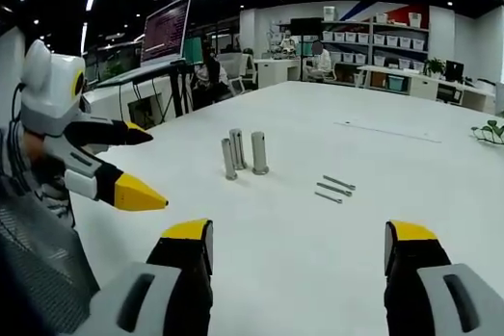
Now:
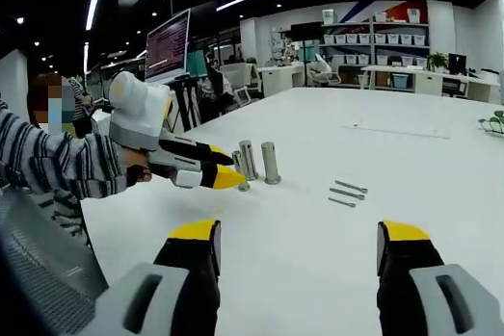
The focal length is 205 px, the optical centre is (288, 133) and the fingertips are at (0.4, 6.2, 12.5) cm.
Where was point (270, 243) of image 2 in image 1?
[255, 233]
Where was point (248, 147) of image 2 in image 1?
[238, 136]
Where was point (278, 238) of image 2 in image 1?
[264, 229]
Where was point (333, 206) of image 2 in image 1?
[320, 201]
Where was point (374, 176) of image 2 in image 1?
[363, 174]
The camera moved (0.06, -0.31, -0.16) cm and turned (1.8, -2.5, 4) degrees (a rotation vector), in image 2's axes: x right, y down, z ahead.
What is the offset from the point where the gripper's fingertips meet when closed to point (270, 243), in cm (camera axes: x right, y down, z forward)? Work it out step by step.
In image 1: (255, 233)
Lens distortion: too large to triangulate
Estimated depth ~ 20.2 cm
Right of the camera ~ -2.0 cm
Down from the camera ~ 12.1 cm
From the fingertips = (right, down, depth) - fingertips = (-2.0, 12.1, 20.2) - (0.4, 6.2, 12.5) = (-2.4, 5.9, 7.7) cm
Between the fingers? no
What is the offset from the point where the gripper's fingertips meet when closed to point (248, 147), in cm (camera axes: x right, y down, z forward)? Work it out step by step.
In image 1: (238, 136)
Lens distortion: small
Without the rotation = (238, 136) rotated by (-1.8, 2.5, -4) degrees = (248, 146)
Disparity in y = 146 - 147 = -1 px, too small to triangulate
Estimated depth ~ 31.2 cm
Right of the camera = (x - centre x) * depth / focal length = (248 - 288) * 31.2 / 205 = -6.1 cm
Down from the camera = (y - centre y) * depth / focal length = (147 - 133) * 31.2 / 205 = 2.1 cm
From the fingertips = (right, down, depth) - fingertips = (-6.1, 2.1, 31.2) - (0.4, 6.2, 12.5) = (-6.5, -4.1, 18.7) cm
Between the fingers? no
